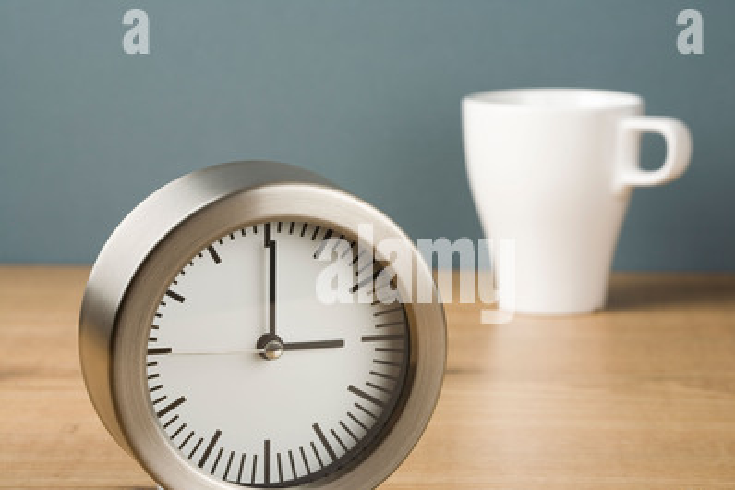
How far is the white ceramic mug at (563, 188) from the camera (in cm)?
86.6
